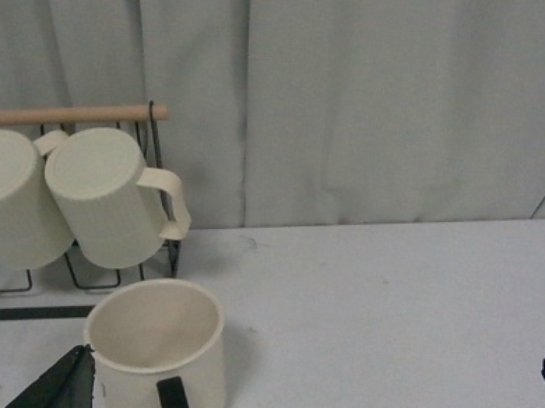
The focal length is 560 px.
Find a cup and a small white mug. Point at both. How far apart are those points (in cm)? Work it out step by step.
Cup: at (154, 336), depth: about 43.7 cm
Small white mug: at (104, 186), depth: about 40.9 cm
Difference in the image plane: about 12.0 cm
Depth difference = 43.7 - 40.9 = 2.8 cm
Total distance = sqrt(difference in the image plane^2 + depth difference^2) = sqrt(12.0^2 + 2.8^2) = 12.3 cm
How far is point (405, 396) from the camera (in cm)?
42.3
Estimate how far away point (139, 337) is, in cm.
42.7
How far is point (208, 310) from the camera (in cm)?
39.7
